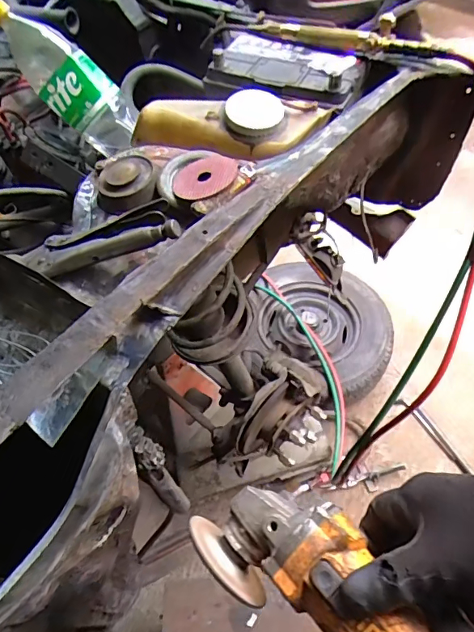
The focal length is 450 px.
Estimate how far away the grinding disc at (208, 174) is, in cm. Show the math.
Edges: (173, 192), (236, 162)
Actual span ~ 7.4 cm
Apparent span = sqrt((236 - 173)**2 + (192 - 162)**2) = 70 px
Depth = focal length * actual span / apparent span = 450 * 7.4 / 70 = 47.6 cm
